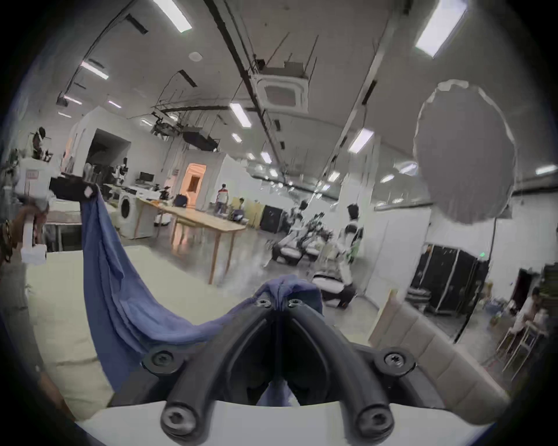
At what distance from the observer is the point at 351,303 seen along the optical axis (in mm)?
2389

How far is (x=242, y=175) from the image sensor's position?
27.213 feet

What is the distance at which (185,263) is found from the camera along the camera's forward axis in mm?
2223

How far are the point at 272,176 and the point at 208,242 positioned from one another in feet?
18.343

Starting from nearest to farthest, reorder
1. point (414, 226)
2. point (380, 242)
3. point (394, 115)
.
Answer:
point (414, 226) → point (380, 242) → point (394, 115)

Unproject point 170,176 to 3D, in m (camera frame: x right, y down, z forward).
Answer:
(-5.164, -2.229, 6.543)

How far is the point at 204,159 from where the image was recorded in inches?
273.29

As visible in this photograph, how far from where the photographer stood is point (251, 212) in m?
8.147

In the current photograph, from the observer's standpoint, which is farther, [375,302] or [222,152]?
[222,152]

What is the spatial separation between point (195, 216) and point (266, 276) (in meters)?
1.562

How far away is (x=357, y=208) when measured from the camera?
7.633 ft

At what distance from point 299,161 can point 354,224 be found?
7478mm

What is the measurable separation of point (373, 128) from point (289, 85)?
420.8 cm

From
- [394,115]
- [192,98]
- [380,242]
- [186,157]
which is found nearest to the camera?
[380,242]

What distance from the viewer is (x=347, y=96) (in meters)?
3.708

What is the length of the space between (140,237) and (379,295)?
169.52 inches

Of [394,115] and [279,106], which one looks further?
[394,115]

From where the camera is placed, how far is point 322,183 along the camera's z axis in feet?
27.759

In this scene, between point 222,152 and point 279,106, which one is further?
point 222,152

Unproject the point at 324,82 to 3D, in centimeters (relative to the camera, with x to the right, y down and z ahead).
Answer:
(129.9, -406.0, 350.0)

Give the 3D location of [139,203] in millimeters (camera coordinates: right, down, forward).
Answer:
(-2263, -327, 2038)

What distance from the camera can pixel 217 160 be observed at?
22.482ft

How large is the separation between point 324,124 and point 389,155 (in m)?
3.146
